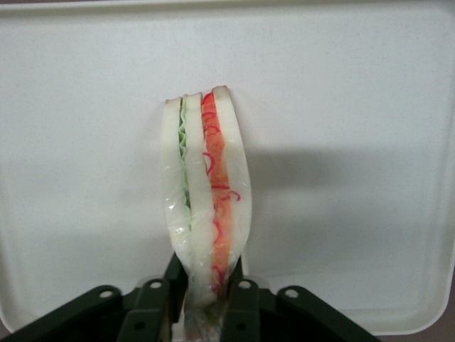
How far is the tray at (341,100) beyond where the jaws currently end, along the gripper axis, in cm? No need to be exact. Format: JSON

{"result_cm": 5}

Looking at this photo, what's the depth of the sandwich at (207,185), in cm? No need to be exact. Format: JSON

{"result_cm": 14}

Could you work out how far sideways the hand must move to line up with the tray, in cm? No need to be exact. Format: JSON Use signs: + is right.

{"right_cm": 9}

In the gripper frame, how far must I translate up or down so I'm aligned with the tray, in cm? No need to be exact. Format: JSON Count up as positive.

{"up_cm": 10}

